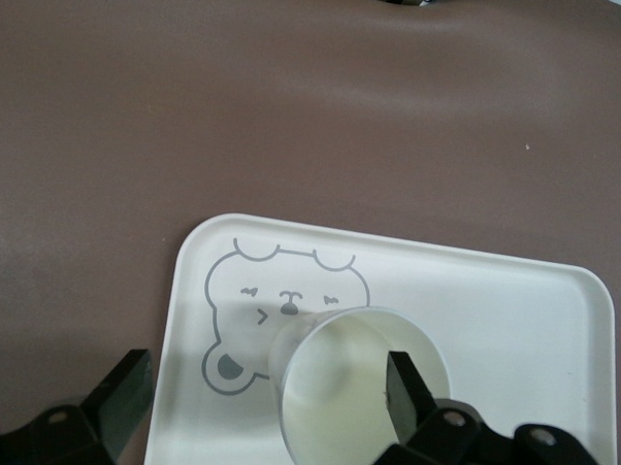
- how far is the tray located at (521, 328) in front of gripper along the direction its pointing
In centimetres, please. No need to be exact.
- 11 centimetres.
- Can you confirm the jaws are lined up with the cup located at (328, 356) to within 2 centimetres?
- No.
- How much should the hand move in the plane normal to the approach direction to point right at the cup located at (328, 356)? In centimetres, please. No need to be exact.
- 3 centimetres to the right, 3 centimetres down.
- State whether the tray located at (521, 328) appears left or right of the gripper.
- Right.
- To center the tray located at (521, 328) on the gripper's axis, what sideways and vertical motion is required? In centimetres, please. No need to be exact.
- 17 centimetres to the right, 2 centimetres down.
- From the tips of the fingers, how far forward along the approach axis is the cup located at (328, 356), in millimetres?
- 77 millimetres.
